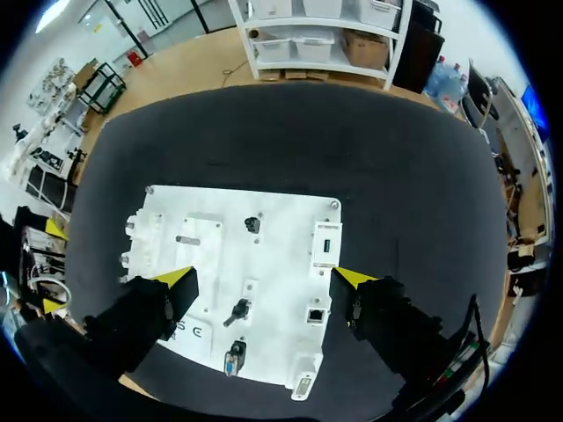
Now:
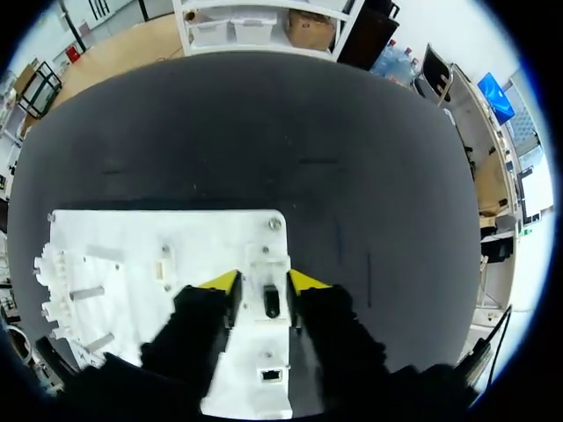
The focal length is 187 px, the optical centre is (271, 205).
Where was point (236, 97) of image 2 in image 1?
[310, 120]
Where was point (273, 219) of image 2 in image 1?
[333, 202]
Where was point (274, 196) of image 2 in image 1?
[334, 189]
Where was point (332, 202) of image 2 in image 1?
[372, 197]
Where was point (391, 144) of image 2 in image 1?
[422, 160]
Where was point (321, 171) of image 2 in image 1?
[366, 176]
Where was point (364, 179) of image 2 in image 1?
[397, 184]
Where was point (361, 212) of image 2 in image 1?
[393, 207]
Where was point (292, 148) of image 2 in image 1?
[348, 159]
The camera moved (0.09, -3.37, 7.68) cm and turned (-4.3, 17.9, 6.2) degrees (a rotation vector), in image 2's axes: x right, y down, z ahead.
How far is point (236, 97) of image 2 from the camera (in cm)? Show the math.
Same point in image 1: (310, 120)
Lens distortion: too large to triangulate
Depth by eye ≈ 16.9 cm
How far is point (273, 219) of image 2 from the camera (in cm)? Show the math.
Same point in image 1: (333, 202)
Lens distortion: small
Corrected for the turn = (333, 202) rotated by (4.3, -17.9, -6.2) degrees = (271, 185)
Shift in y = 185 - 219 = -34 px
Pixels from centre = 185 - 205 = -20 px
Depth = (focal length * move down - pixels from centre * move ahead) / shift = (187 * (-3.37) - (-20) * 7.68) / (-34) = (-630.19 - (-153.6)) / (-34) = -476.59 / (-34) = 14.0 cm
